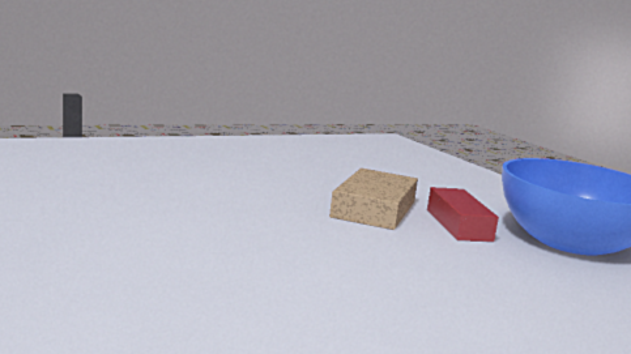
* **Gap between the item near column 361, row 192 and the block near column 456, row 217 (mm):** 14
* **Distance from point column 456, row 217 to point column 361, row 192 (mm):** 76
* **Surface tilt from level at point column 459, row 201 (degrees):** 1
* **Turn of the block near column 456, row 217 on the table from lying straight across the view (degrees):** 80
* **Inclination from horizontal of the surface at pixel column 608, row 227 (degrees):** 68
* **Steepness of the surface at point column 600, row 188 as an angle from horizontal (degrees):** 71
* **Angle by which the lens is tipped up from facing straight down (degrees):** 75
